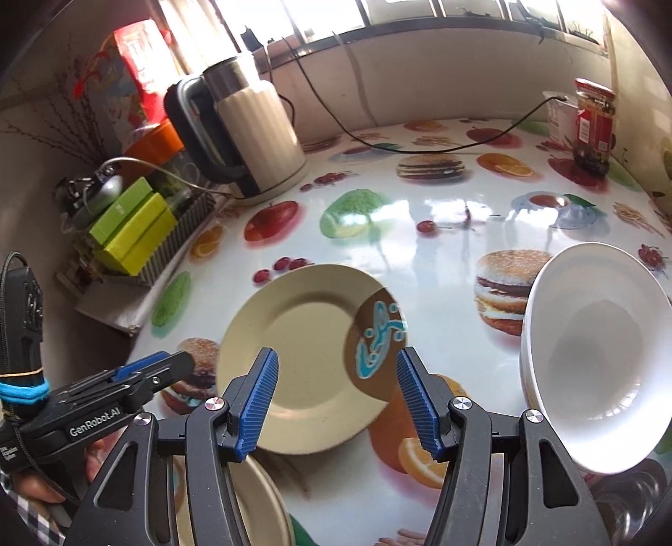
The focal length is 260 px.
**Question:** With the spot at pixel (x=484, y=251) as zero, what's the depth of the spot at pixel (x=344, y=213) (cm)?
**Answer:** 9.5 centimeters

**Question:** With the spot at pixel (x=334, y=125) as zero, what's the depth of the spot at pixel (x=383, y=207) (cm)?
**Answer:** -20.9 centimeters

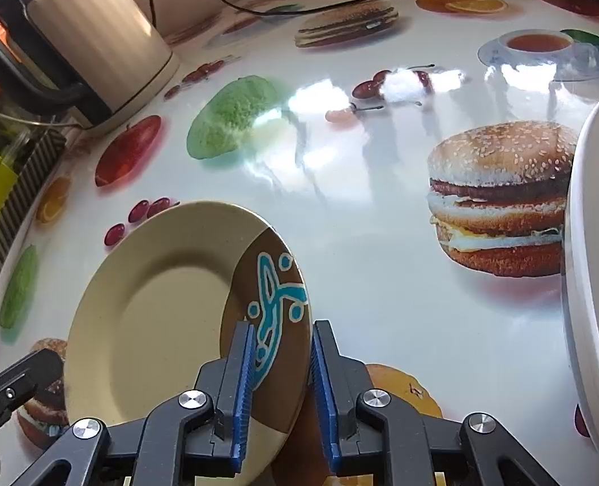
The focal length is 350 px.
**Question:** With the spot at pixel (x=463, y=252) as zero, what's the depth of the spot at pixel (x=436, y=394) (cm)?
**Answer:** -2.1 centimeters

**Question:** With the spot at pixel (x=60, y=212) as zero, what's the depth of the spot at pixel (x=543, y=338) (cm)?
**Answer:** -18.8 centimeters

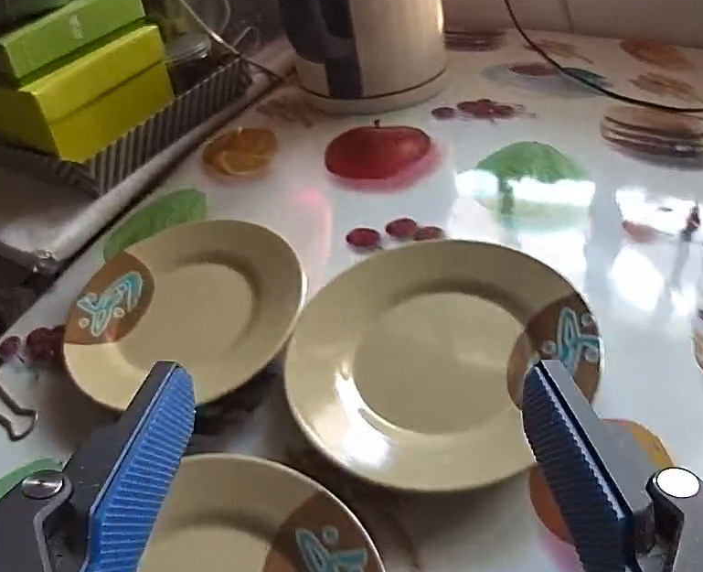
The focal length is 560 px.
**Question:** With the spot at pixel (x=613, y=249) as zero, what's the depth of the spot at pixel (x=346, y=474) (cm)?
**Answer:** -6.9 centimeters

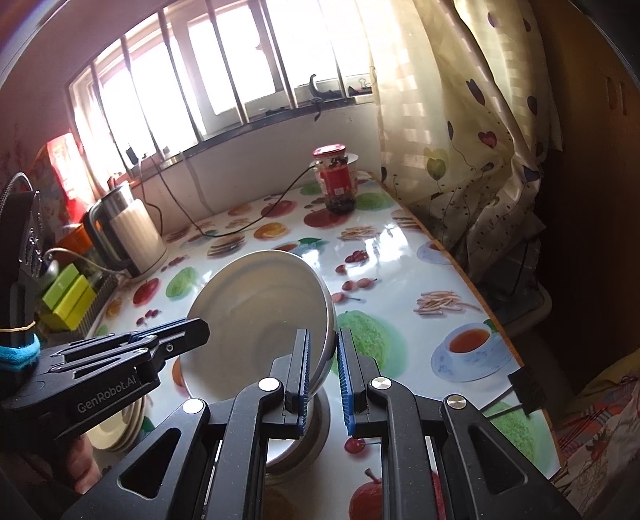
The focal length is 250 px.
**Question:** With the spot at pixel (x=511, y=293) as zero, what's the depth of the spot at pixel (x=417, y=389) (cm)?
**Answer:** -31.4 centimeters

